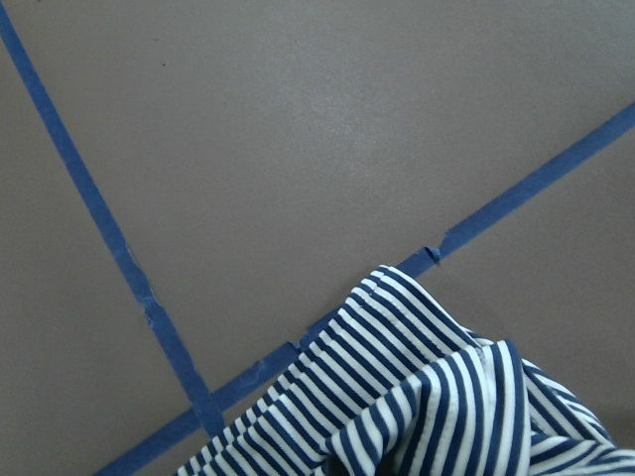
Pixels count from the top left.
The spot at pixel x=346, y=81 has a depth from the camera of 257mm.
Along the camera's viewing axis, the spot at pixel x=23, y=289 is 240mm out.
When the spot at pixel x=537, y=55 and the spot at pixel x=112, y=31 are compared by camera distance, the farther is the spot at pixel x=112, y=31.
